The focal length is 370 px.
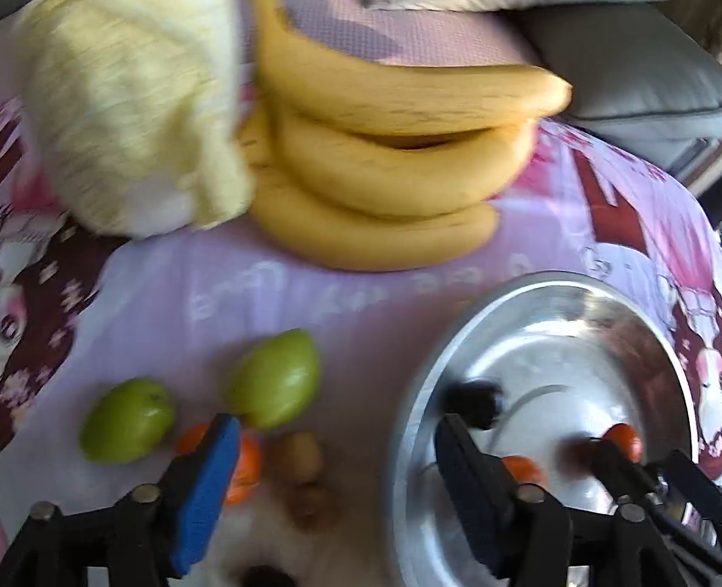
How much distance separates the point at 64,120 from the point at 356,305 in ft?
0.550

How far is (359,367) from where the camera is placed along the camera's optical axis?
0.620 feet

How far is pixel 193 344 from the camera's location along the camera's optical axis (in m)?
0.178

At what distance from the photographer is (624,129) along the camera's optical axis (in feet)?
1.051

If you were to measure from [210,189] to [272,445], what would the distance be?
12.0cm

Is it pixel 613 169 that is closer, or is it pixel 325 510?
pixel 325 510

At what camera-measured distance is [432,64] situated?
0.331 m

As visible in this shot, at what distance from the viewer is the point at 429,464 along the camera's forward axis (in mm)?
168

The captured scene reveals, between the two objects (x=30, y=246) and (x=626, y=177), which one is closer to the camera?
(x=30, y=246)

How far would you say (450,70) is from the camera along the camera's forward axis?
6.17 inches

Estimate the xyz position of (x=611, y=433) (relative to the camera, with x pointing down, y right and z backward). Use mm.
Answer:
(75, 146, -167)

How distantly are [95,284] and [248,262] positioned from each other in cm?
9.9

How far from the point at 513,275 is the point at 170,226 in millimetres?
209

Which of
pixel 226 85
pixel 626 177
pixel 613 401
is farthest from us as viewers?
pixel 626 177

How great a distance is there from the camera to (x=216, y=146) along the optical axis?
0.120 metres

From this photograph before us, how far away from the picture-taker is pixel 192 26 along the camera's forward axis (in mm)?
91

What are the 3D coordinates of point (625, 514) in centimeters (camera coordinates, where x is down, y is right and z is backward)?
(5.0, 6.5, -6.1)

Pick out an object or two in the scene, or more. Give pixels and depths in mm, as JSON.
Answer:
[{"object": "orange mandarin", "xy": [245, 474], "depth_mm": 140}, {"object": "printed cloth", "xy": [141, 283], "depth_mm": 187}]
